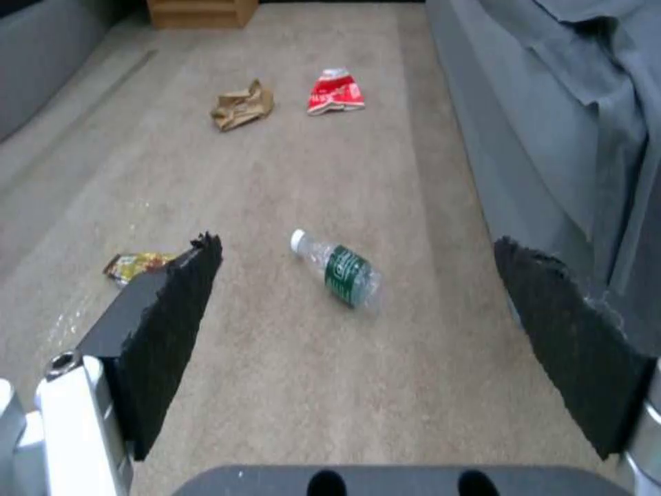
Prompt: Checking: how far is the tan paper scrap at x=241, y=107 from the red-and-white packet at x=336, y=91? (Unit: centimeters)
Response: 27.5 cm

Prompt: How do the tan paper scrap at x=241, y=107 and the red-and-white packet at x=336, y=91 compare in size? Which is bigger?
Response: the tan paper scrap

